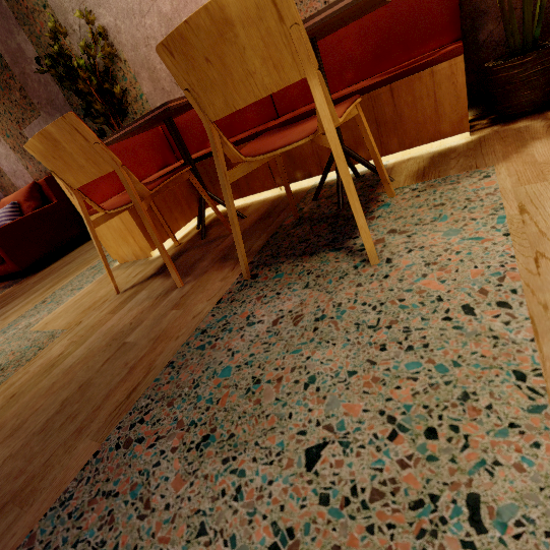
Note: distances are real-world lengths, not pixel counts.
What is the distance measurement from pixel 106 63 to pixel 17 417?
287 cm

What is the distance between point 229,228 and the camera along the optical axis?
204 cm

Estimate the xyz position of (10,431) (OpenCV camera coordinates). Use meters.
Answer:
(-0.94, 0.56, 1.10)

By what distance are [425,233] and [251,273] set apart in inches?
27.7

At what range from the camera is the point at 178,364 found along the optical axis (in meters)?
1.06

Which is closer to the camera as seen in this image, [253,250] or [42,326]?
[253,250]

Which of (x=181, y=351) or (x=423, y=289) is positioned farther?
(x=181, y=351)

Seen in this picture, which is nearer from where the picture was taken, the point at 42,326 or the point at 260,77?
the point at 260,77

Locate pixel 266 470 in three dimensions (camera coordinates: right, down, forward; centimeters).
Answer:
(-2, 39, 63)

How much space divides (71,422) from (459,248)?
1345 millimetres

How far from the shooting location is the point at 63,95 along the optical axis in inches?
133

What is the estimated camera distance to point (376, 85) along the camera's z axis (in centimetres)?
185

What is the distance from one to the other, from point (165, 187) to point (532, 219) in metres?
1.63

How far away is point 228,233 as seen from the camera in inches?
82.6

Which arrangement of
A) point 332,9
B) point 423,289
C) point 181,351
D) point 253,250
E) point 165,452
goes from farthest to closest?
1. point 253,250
2. point 332,9
3. point 181,351
4. point 423,289
5. point 165,452

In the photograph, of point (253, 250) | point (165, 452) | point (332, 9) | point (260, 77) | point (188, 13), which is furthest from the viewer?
point (188, 13)

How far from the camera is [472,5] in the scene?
1.93 metres

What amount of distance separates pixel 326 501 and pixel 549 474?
0.33 metres

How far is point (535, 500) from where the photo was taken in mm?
450

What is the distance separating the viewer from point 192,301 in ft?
4.71

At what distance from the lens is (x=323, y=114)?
1011 millimetres

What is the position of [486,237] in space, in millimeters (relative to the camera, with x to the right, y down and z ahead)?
(644, -112, 1020)

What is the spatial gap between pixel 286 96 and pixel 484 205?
5.85 ft
